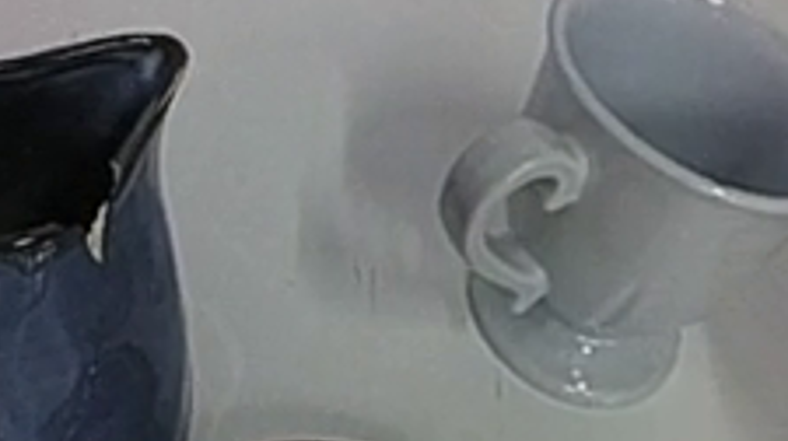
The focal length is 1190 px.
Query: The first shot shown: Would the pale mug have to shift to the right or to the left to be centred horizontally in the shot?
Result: Left.
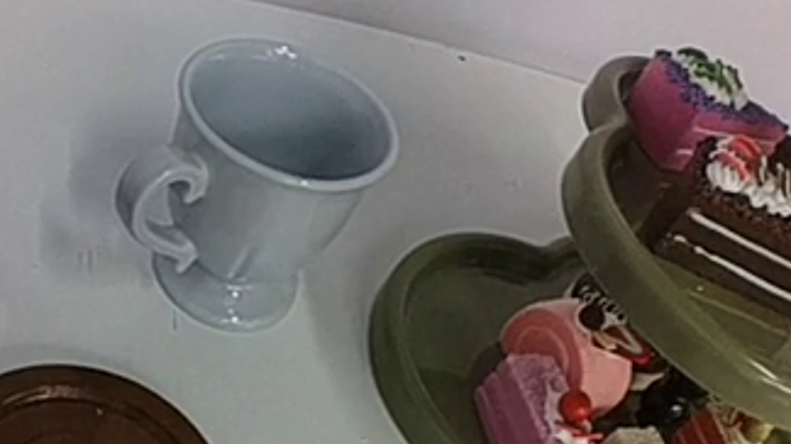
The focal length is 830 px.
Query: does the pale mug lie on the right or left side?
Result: Left.
